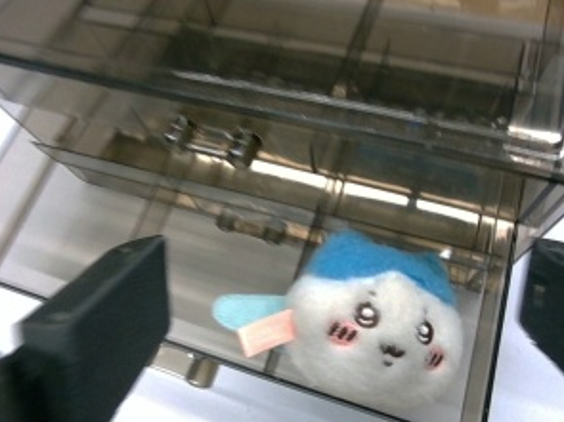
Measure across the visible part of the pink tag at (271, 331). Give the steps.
Physical size ≈ 1.8 cm
Opposite edges: (242, 344), (291, 323)
Size in the image = √((291 − 242)² + (344 − 323)²) = 53 px
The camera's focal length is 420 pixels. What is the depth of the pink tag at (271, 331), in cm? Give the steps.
Depth = focal length × physical size ÷ size in the image = 420 × 1.8 ÷ 53 = 14.3 cm
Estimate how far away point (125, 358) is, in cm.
7.4
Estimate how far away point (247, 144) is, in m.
0.141
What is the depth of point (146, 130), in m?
0.165
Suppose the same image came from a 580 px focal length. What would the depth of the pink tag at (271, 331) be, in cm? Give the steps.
Depth = focal length × physical size ÷ size in the image = 580 × 1.8 ÷ 53 = 19.7 cm
